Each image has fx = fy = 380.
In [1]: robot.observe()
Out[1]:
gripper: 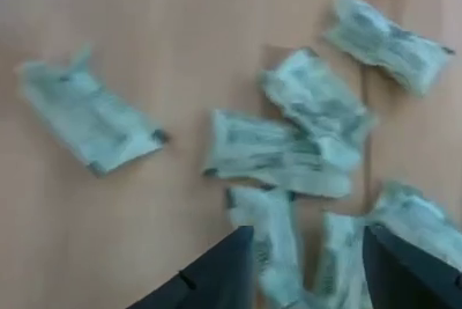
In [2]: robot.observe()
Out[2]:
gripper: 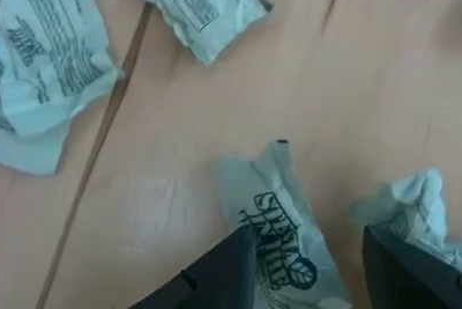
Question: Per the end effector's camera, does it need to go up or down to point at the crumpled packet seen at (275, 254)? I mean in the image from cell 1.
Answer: down

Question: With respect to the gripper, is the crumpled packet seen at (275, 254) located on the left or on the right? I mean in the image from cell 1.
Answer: left

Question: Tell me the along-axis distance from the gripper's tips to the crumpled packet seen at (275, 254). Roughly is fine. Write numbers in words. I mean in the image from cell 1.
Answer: two centimetres

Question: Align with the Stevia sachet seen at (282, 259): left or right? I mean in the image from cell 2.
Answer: left

